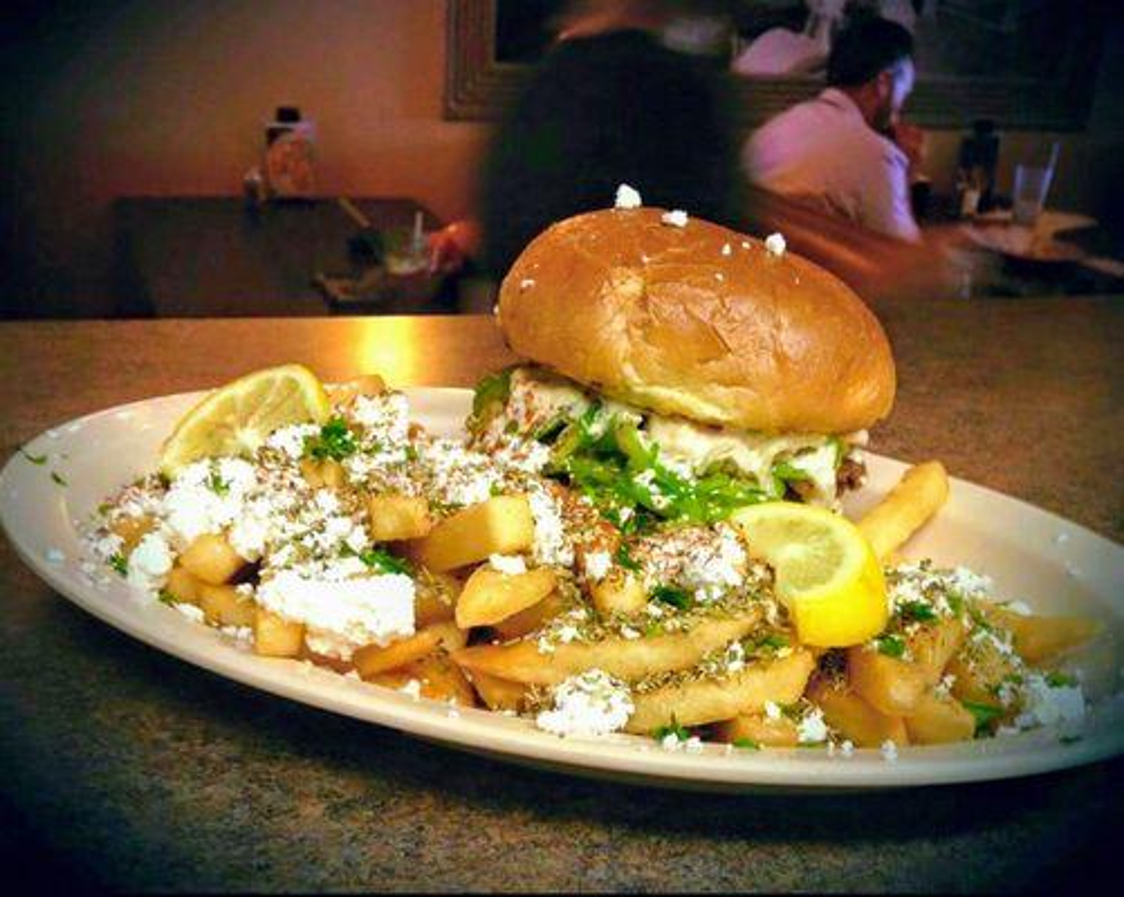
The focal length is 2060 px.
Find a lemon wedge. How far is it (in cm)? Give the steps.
Position in the image: (245, 415)
Endpoints: (160, 454), (319, 382)
Span in the image = √((319 − 160)² + (454 − 382)²) = 175 px
Physical span ≈ 5.4 cm
Depth = focal length × physical span / span in the image = 2060 × 5.4 / 175 = 63.6 cm
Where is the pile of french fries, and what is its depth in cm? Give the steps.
Position in the image: (667, 662)
Endpoints: (129, 548), (1091, 635)
Span in the image = √((1091 − 129)² + (635 − 548)²) = 966 px
Physical span ≈ 24.9 cm
Depth = focal length × physical span / span in the image = 2060 × 24.9 / 966 = 53.1 cm
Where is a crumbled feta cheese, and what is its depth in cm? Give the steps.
Position in the image: (342, 608)
Endpoints: (259, 599), (411, 615)
Span in the image = √((411 − 259)² + (615 − 599)²) = 153 px
Physical span ≈ 3.9 cm
Depth = focal length × physical span / span in the image = 2060 × 3.9 / 153 = 52.5 cm
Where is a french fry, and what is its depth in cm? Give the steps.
Position in the image: (609, 653)
Endpoints: (461, 664), (759, 622)
Span in the image = √((759 − 461)² + (664 − 622)²) = 301 px
Physical span ≈ 7.6 cm
Depth = focal length × physical span / span in the image = 2060 × 7.6 / 301 = 52.0 cm
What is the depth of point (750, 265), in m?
0.63
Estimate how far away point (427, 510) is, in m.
0.55
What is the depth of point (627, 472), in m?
0.61
